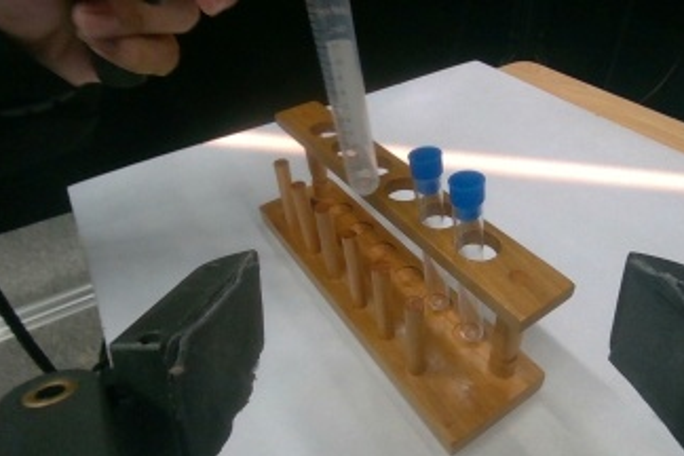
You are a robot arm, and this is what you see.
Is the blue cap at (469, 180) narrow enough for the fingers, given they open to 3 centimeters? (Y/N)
Y
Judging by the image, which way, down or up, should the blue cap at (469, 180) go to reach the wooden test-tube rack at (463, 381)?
Down
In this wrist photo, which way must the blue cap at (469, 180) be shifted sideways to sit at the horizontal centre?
Left
